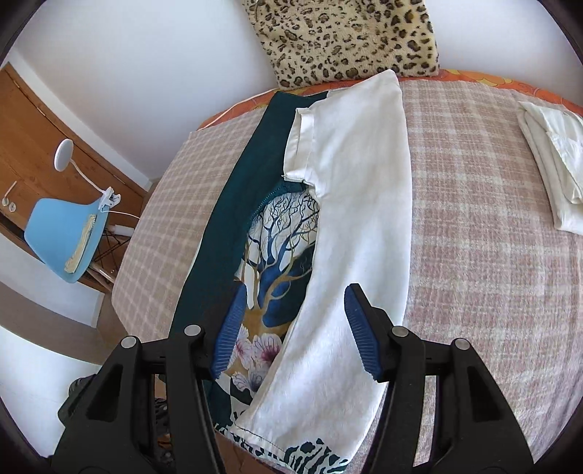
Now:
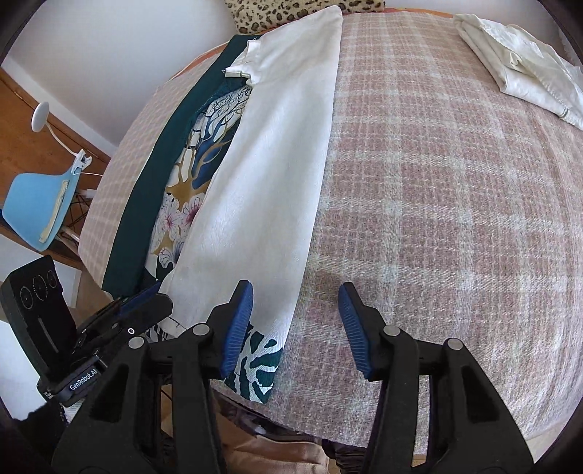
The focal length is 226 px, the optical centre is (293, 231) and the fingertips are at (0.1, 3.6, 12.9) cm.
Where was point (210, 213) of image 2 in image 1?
[293, 369]
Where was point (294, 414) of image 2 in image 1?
out of view
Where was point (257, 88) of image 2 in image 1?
[325, 209]
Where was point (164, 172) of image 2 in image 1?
[222, 281]
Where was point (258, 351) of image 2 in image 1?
[334, 465]
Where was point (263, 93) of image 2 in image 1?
[334, 223]
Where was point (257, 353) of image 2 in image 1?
[333, 465]
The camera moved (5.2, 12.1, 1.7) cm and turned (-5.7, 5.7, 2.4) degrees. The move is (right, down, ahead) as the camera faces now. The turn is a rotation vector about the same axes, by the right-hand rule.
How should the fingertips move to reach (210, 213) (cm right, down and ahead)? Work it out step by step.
Match in image 1: (293, 369)
Lens distortion: too large to triangulate
Estimated depth ≈ 17.0 cm
Right of the camera ≈ -6.6 cm
Down from the camera ≈ -1.4 cm
Offset = (right, down, depth) − fingertips = (-6.6, -1.4, 17.0) − (0.1, 3.6, 12.9) = (-6.7, -5.0, 4.1) cm
Is that point where the fingertips would close? no
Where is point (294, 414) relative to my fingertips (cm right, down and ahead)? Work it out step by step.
Match in image 1: out of view, so can't triangulate
Estimated depth ≈ 11.1 cm
Right of the camera ≈ 0.1 cm
Down from the camera ≈ 11.9 cm
Offset = (right, down, depth) − fingertips = (0.1, 11.9, 11.1) − (0.1, 3.6, 12.9) = (0.0, 8.3, -1.8) cm
Is that point where the fingertips would close? no
